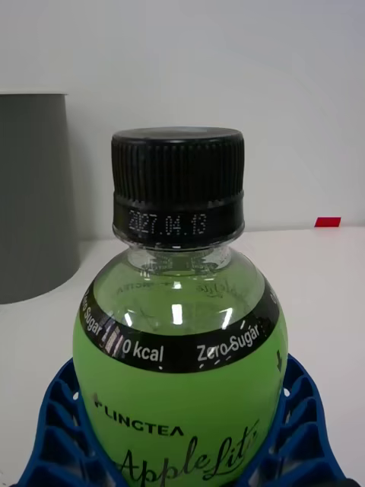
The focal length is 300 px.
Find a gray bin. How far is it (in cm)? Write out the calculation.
Position in the image: (38, 237)
Edge pixels: (39, 93), (39, 294)
Apparent size = 294 - 93 = 201 px
Real size ≈ 22.3 cm
Depth = focal length · real size / apparent size = 300 · 22.3 / 201 = 33.3 cm
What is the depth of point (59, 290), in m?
0.376
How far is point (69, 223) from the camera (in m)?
0.378
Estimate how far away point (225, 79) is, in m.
0.414
